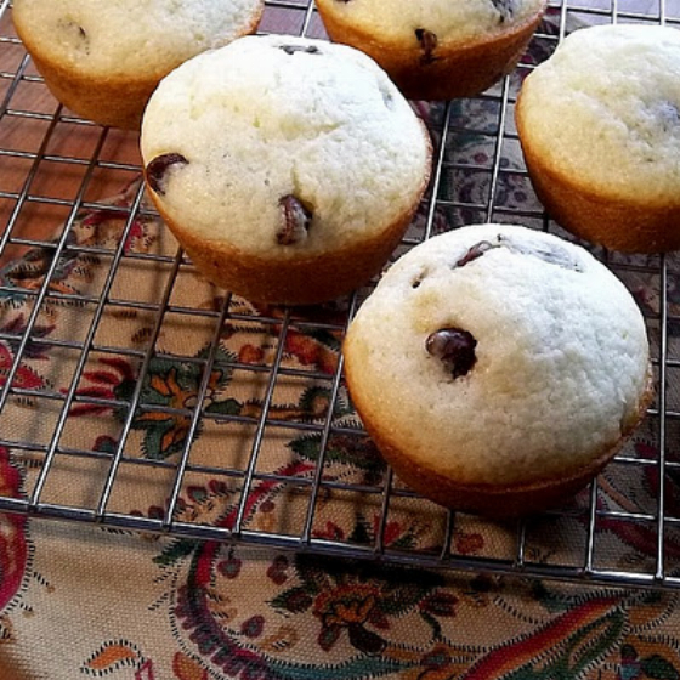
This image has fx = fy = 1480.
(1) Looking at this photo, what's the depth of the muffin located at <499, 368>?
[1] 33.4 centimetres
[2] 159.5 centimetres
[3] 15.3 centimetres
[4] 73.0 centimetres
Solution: 1
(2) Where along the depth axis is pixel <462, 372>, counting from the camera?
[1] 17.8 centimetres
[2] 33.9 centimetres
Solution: 2
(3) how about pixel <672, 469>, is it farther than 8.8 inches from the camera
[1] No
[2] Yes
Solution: 2
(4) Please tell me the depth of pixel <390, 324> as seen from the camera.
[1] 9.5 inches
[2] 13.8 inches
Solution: 2
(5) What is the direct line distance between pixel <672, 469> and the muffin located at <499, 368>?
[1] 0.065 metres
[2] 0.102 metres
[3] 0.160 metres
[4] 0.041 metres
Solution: 1
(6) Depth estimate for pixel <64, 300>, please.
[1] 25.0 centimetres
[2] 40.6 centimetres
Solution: 2
